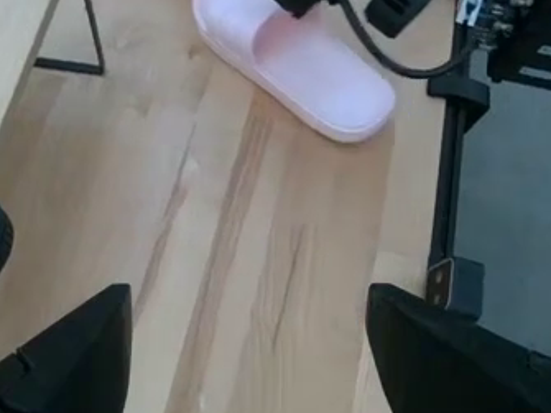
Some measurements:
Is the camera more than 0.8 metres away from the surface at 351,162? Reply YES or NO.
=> NO
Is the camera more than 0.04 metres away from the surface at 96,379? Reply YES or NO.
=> YES
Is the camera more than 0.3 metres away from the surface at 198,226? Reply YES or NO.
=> YES
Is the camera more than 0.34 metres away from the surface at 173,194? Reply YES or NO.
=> YES
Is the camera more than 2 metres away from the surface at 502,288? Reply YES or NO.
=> NO
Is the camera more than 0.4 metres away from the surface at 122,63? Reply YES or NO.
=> YES
